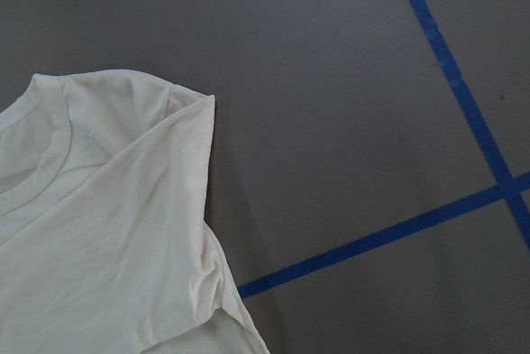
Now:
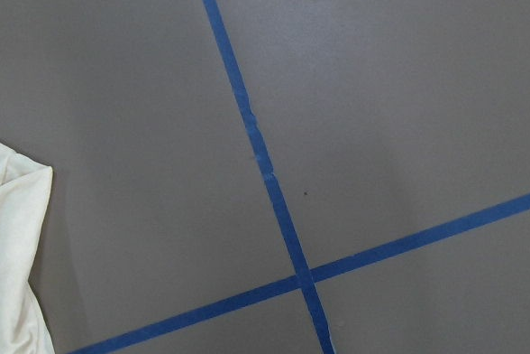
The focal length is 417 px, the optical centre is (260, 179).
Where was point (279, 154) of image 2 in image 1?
[467, 58]
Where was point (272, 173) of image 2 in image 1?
[461, 79]
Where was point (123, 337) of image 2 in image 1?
[307, 262]
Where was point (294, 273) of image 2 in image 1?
[495, 183]
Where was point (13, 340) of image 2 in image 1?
[202, 269]
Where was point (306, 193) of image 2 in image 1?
[502, 97]
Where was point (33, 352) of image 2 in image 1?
[221, 281]
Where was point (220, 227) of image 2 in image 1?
[405, 141]
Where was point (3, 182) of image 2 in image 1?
[166, 115]
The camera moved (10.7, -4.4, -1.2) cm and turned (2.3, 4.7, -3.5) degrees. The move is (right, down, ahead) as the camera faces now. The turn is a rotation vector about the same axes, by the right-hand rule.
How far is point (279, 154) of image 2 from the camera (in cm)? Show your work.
Match in image 1: (467, 58)
Lens distortion: small
Without the rotation = (467, 58) rotated by (-2.3, -4.7, 3.5) degrees = (430, 91)
Shift in x = 430 - 279 = 151 px
Pixels from centre = 430 - 260 = 170 px
Depth = (focal length * move right - pixels from centre * move ahead) / shift = (417 * 10.7 - 170 * (-1.2)) / 151 = (4461.9 - (-204)) / 151 = 4665.9 / 151 = 30.9 cm
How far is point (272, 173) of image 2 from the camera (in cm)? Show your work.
Match in image 1: (461, 79)
Lens distortion: small
Without the rotation = (461, 79) rotated by (-2.3, -4.7, 3.5) degrees = (424, 111)
Shift in x = 424 - 272 = 152 px
Pixels from centre = 424 - 260 = 164 px
Depth = (focal length * move right - pixels from centre * move ahead) / shift = (417 * 10.7 - 164 * (-1.2)) / 152 = (4461.9 - (-196.8)) / 152 = 4658.7 / 152 = 30.6 cm
